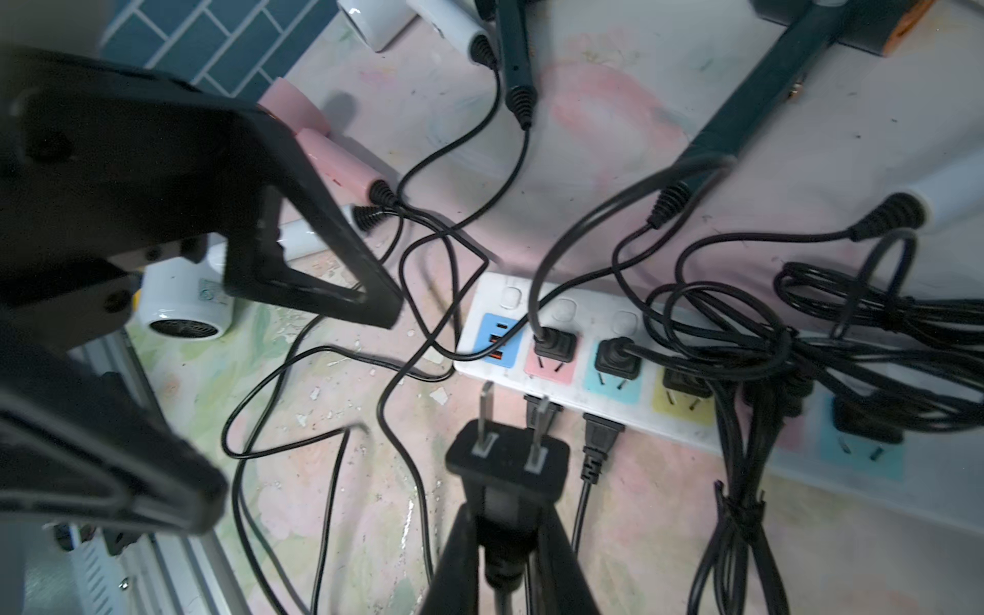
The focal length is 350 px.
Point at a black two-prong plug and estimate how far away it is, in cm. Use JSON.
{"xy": [620, 364], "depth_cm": 21.8}
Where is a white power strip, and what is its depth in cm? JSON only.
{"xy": [821, 455], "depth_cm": 18.4}
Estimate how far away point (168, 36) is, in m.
0.46
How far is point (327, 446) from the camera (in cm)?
30.7
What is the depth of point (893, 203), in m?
0.21
